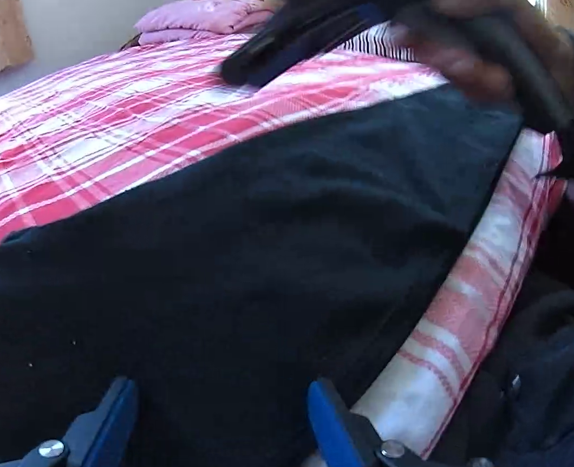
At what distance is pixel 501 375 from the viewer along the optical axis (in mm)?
144

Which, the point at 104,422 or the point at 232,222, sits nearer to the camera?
the point at 104,422

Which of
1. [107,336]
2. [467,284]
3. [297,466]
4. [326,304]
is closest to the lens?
[297,466]

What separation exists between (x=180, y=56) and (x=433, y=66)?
790 millimetres

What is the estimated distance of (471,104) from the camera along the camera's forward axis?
0.346 metres

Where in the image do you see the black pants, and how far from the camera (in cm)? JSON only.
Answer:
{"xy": [204, 265], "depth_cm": 15.5}

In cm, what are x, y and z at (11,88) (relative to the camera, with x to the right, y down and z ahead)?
(-163.7, -105.9, 142.8)

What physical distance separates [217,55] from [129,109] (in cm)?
43.6

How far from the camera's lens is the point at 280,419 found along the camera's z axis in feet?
0.348

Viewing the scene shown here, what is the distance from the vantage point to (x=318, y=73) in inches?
20.78

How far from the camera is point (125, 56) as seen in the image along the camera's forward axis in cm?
99.1

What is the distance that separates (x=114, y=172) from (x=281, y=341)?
7.86 inches

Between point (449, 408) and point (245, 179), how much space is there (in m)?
0.170

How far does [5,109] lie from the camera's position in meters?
0.590

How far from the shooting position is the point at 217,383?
112 millimetres

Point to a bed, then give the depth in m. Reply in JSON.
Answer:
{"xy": [15, 156], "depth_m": 0.290}

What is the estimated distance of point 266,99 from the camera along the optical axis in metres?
0.379

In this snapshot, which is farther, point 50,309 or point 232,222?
point 232,222

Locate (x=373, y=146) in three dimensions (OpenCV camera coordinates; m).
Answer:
(0.072, -0.072, 0.259)
